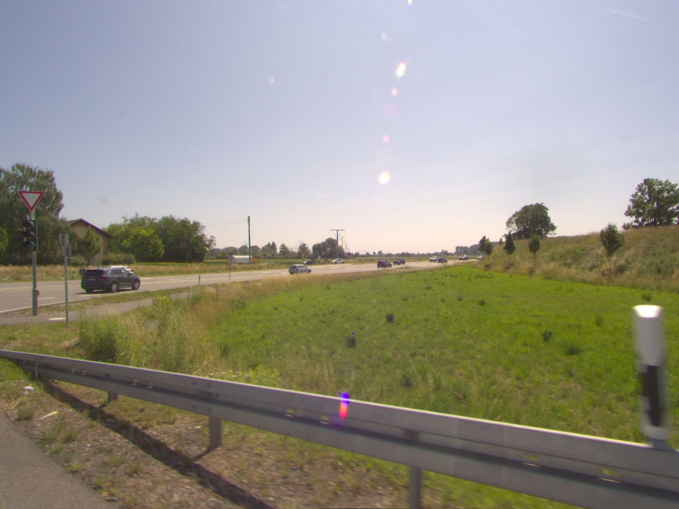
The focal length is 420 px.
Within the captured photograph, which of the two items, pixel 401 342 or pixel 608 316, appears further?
pixel 608 316

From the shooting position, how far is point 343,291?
37555 millimetres

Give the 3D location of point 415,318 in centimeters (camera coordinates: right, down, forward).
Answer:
(402, 324, 2181)

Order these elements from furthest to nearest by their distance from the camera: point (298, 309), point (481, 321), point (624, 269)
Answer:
point (624, 269), point (298, 309), point (481, 321)

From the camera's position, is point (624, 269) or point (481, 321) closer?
point (481, 321)

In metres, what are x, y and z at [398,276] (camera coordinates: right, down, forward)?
(8.70, 3.15, 60.48)

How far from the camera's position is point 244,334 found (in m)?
17.9

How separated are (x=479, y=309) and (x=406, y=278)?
107 feet

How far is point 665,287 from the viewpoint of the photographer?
33.3 meters

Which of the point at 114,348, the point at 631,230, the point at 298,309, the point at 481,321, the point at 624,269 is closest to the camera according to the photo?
the point at 114,348

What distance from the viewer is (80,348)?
947 centimetres

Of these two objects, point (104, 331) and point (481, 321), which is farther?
point (481, 321)

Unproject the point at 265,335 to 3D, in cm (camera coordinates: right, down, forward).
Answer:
(-304, 324, 1746)

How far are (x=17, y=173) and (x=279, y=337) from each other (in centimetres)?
6734

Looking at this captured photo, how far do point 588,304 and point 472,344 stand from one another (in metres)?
16.2

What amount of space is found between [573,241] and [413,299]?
1636 inches

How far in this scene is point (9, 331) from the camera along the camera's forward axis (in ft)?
35.5

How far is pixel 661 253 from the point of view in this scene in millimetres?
39566

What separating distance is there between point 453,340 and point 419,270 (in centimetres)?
6060

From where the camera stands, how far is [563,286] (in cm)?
4146

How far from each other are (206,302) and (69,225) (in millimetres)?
56117

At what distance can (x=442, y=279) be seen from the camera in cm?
5486

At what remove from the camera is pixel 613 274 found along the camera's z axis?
139 ft
